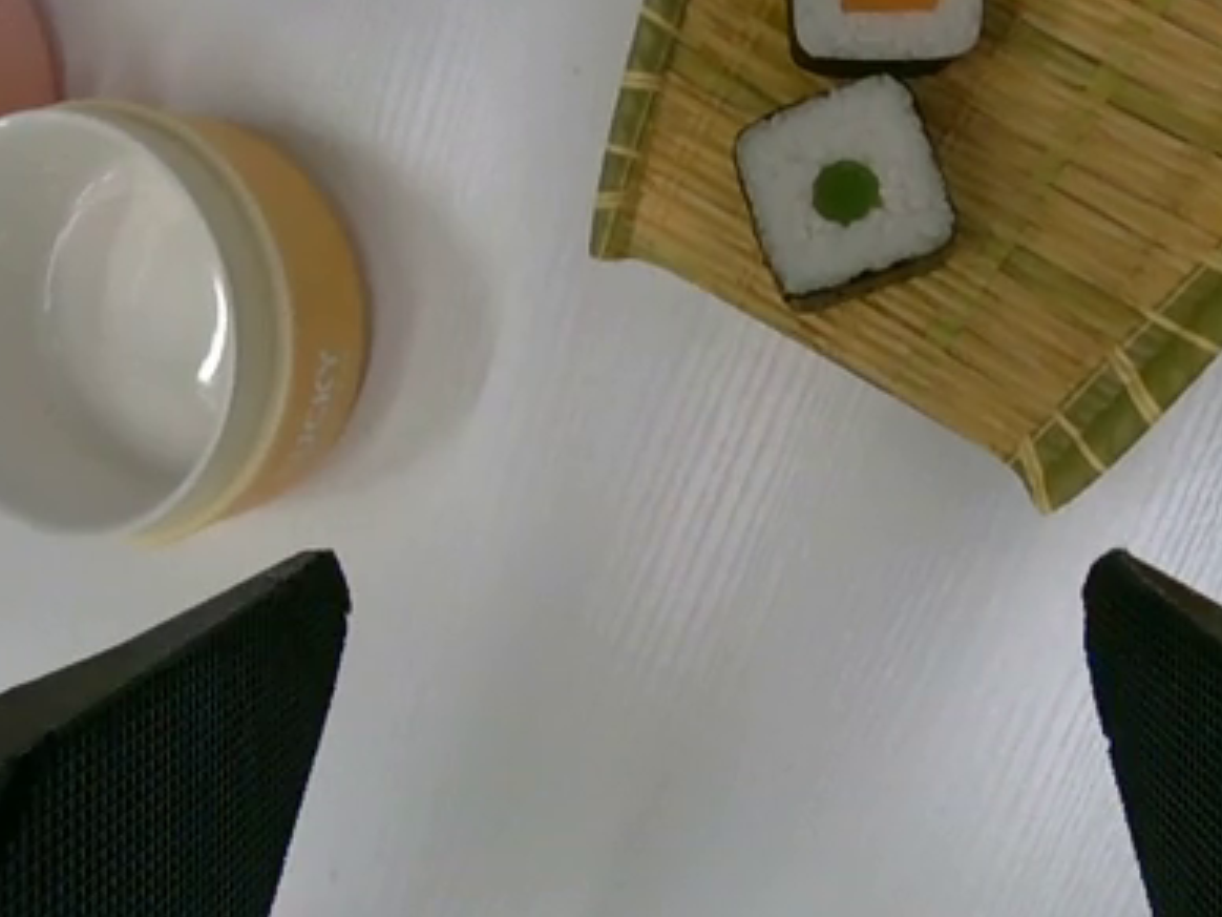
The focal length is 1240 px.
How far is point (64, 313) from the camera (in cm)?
35.1
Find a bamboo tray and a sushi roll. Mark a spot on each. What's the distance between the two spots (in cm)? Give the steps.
Bamboo tray: pixel (1210, 61), depth ≈ 26.4 cm
Sushi roll: pixel (845, 190), depth ≈ 26.2 cm
Gap in the image plane ≈ 8.4 cm
Depth gap = 26.4 − 26.2 = 0.2 cm
Distance = √(gap in the image plane² + depth gap²) = √(8.4² + 0.2²) = 8.4 cm
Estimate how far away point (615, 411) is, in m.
0.329
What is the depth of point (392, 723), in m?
0.361
